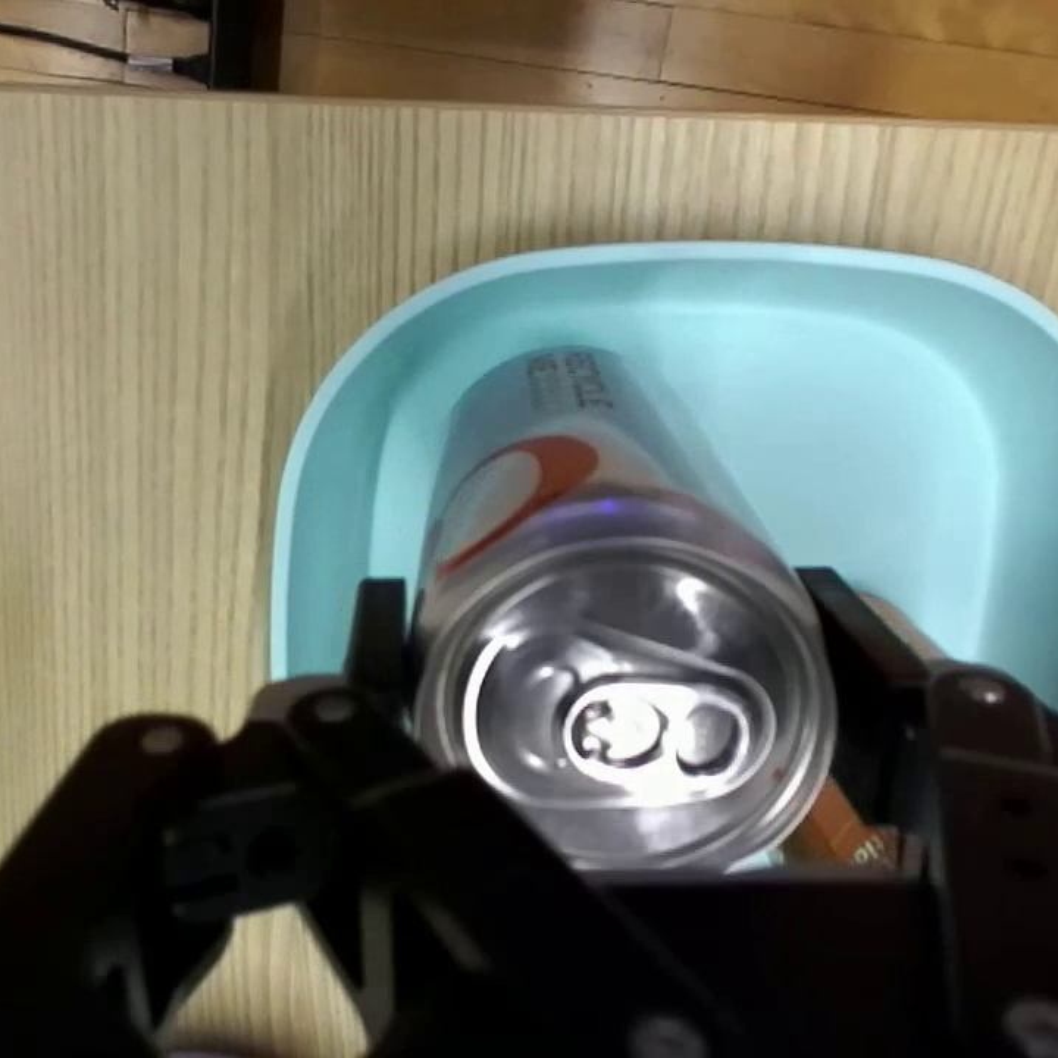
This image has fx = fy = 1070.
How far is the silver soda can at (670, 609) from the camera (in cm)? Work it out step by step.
Actual size: about 5.1 cm
Edges: (418, 609), (813, 609)
Size in the image = 813 - 418 = 395 px
Depth = focal length * actual size / size in the image = 1070 * 5.1 / 395 = 13.8 cm
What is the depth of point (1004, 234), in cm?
23.9
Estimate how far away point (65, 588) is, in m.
0.272
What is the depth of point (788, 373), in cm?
24.8
